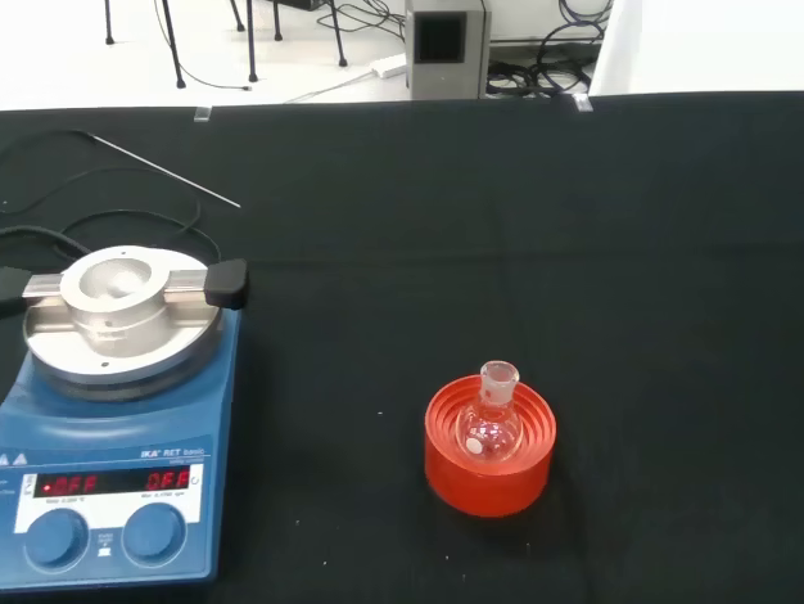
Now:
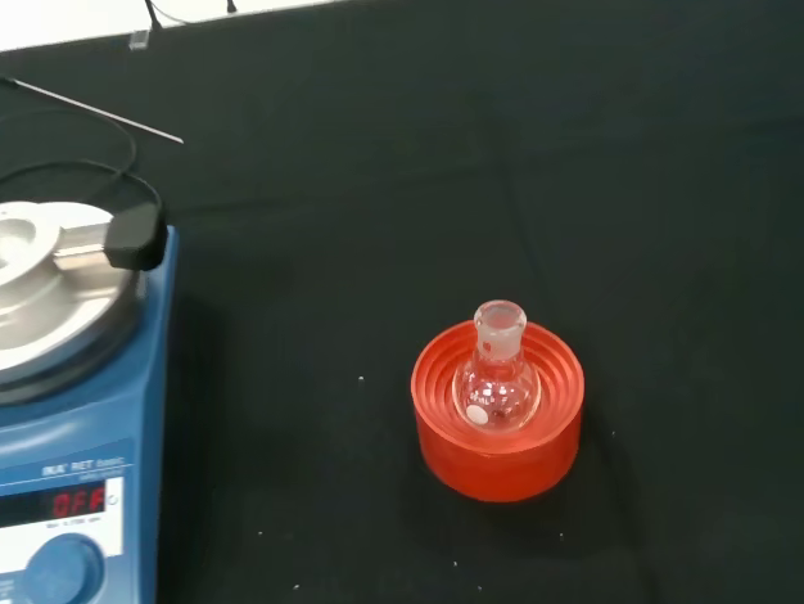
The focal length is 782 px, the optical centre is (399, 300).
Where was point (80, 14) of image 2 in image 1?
[110, 64]
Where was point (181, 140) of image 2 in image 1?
[238, 205]
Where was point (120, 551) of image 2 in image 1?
[198, 520]
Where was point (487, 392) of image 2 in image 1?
[482, 430]
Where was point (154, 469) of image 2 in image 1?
[224, 462]
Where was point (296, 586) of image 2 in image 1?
[324, 563]
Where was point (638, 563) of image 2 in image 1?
[585, 570]
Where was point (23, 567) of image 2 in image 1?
[122, 525]
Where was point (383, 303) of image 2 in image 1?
[400, 356]
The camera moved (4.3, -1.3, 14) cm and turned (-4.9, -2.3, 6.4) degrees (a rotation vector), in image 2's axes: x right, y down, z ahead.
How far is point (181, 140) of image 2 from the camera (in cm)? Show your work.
Match in image 1: (238, 205)
Lens distortion: small
Corrected for the turn = (238, 205) rotated by (4.9, 2.3, -6.4) degrees = (255, 154)
Parallax in x = 255 - 181 = 74 px
Pixels from centre = 255 - 399 = -144 px
Depth = (focal length * move right - pixels from centre * move ahead) / parallax = (782 * 4.3 - (-144) * 14) / 74 = (3362.6 - (-2016)) / 74 = 5378.6 / 74 = 72.7 cm
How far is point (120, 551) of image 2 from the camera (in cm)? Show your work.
Match in image 1: (198, 520)
Lens distortion: small
Corrected for the turn = (198, 520) rotated by (4.9, 2.3, -6.4) degrees = (256, 466)
Parallax in x = 256 - 120 = 136 px
Pixels from centre = 256 - 399 = -143 px
Depth = (focal length * move right - pixels from centre * move ahead) / parallax = (782 * 4.3 - (-143) * 14) / 136 = (3362.6 - (-2002)) / 136 = 5364.6 / 136 = 39.4 cm
